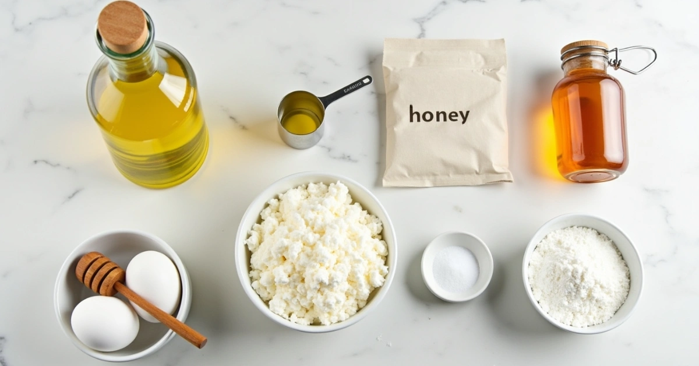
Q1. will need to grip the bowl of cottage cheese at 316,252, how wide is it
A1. 134 mm

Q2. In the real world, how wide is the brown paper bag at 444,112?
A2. 114 mm

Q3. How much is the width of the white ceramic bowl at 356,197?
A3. 138 mm

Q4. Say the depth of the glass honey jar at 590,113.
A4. 688 mm

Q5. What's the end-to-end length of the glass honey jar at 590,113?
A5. 132 mm

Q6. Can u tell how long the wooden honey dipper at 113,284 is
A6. 125 mm

